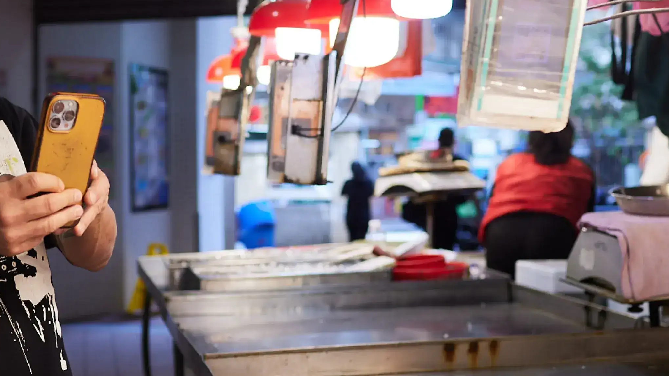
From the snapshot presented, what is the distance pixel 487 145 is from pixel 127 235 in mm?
8507

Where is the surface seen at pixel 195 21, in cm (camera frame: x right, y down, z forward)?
(-150, -180, 969)

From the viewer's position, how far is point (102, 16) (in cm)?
800

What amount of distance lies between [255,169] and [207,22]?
4.72 m

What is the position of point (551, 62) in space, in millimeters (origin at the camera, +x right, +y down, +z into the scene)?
(326, -188, 1386)

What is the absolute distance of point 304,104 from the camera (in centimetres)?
322

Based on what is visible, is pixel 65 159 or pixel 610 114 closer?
pixel 65 159

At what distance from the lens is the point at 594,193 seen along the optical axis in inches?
207

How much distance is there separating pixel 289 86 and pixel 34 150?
199 centimetres

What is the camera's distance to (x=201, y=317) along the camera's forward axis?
3.16 m

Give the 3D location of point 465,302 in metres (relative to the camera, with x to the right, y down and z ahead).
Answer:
(0.50, 0.44, 3.46)

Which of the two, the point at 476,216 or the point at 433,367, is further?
the point at 476,216

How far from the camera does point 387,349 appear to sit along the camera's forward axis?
7.43 ft

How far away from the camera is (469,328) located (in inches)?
116

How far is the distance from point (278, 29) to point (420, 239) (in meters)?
1.56

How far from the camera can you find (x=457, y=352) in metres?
2.31

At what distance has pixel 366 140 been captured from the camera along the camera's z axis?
16.1 m

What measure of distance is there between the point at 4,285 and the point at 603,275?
6.12ft

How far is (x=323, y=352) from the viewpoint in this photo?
220 centimetres

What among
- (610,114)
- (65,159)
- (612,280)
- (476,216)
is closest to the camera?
(65,159)

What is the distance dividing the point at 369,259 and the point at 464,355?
1.81 m

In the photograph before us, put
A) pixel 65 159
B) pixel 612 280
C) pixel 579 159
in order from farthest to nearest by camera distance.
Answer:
pixel 579 159 → pixel 612 280 → pixel 65 159

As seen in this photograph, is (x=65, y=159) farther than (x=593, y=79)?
No
